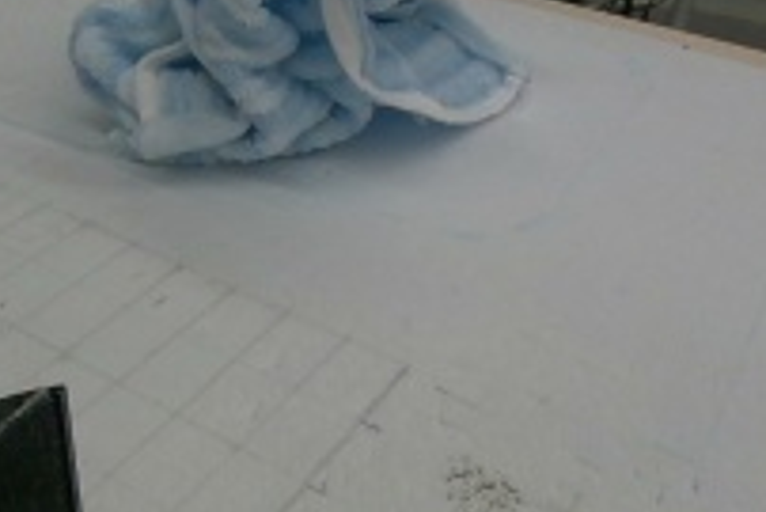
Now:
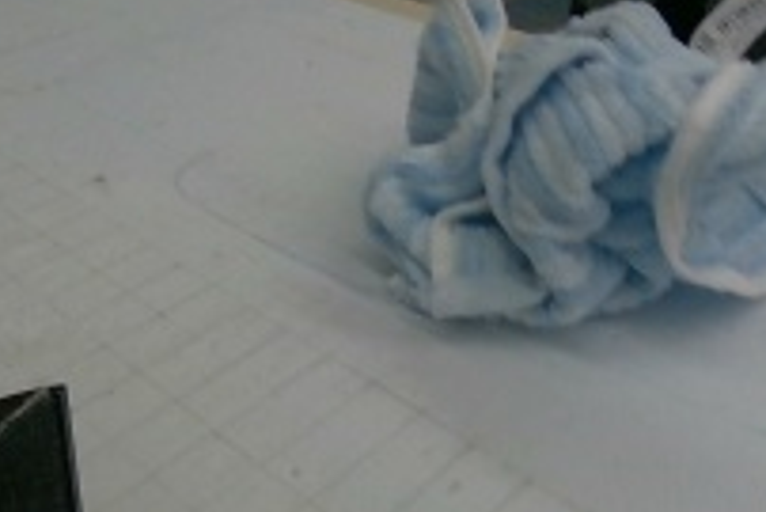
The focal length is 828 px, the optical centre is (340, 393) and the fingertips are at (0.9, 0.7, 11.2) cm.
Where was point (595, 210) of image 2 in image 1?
[272, 29]
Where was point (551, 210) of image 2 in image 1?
[232, 32]
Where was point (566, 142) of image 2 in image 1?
out of view
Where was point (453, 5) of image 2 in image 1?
out of view
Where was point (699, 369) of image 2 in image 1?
[406, 191]
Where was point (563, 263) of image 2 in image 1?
[254, 88]
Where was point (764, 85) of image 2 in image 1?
out of view
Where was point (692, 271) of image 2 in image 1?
[379, 91]
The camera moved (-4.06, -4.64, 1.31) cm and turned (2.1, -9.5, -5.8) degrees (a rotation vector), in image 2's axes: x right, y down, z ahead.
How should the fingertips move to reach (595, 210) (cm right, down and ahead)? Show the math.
Same point in image 1: (272, 29)
Lens distortion: small
With the camera's turn undone = (272, 29) rotated by (-2.1, 9.5, 5.8) degrees = (445, 65)
Shift in x = 445 - 595 = -150 px
Pixels from centre = 445 - 340 = 105 px
Depth = (focal length * move right - pixels from centre * move ahead) / shift = (828 * (-4.06) - 105 * 1.31) / (-150) = (-3361.68 - 137.55) / (-150) = -3499.23 / (-150) = 23.3 cm
Right of the camera = (x - centre x) * depth / focal length = (595 - 340) * 23.3 / 828 = 7.2 cm
Down from the camera = (y - centre y) * depth / focal length = (210 - 393) * 23.3 / 828 = -5.1 cm
Offset = (right, down, depth) - fingertips = (7.2, -5.1, 23.3) - (0.9, 0.7, 11.2) = (6.3, -5.8, 12.1) cm
Between the fingers? no
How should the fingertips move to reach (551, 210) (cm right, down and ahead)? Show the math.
Same point in image 1: (232, 32)
Lens distortion: small
With the camera's turn undone = (232, 32) rotated by (-2.1, 9.5, 5.8) degrees = (405, 67)
Shift in x = 405 - 551 = -146 px
Pixels from centre = 405 - 340 = 65 px
Depth = (focal length * move right - pixels from centre * move ahead) / shift = (828 * (-4.06) - 65 * 1.31) / (-146) = (-3361.68 - 85.15) / (-146) = -3446.83 / (-146) = 23.6 cm
Right of the camera = (x - centre x) * depth / focal length = (551 - 340) * 23.6 / 828 = 6.0 cm
Down from the camera = (y - centre y) * depth / focal length = (210 - 393) * 23.6 / 828 = -5.2 cm
Offset = (right, down, depth) - fingertips = (6.0, -5.2, 23.6) - (0.9, 0.7, 11.2) = (5.1, -5.9, 12.4) cm
Between the fingers? no
